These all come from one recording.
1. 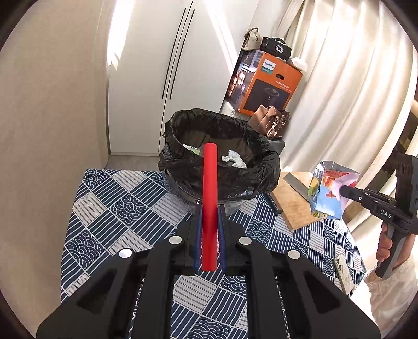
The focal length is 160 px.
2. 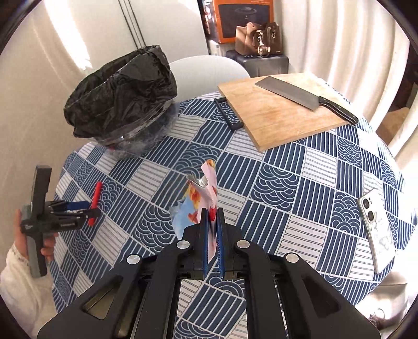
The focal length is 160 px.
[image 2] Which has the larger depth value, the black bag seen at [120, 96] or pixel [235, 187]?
pixel [235, 187]
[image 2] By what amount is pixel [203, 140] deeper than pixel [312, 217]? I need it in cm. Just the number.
11.6
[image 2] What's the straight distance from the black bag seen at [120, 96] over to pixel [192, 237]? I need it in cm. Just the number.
21.8
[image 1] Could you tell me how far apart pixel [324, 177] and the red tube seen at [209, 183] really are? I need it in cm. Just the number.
19.5
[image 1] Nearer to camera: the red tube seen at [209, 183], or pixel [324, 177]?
red tube seen at [209, 183]
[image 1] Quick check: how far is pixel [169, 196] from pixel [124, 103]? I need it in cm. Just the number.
110.8
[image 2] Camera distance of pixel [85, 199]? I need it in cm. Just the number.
30.4
